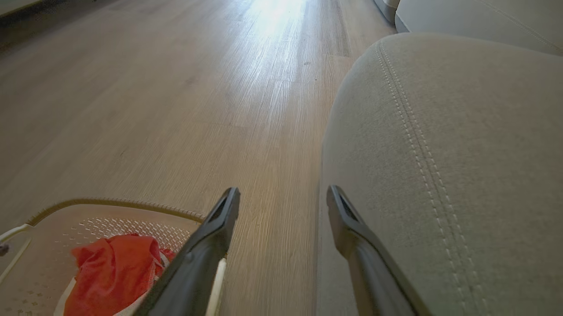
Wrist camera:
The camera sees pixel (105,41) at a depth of 99.3 centimeters.
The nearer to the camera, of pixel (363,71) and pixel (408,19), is pixel (363,71).
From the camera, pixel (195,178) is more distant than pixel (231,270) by 11.9 centimeters.
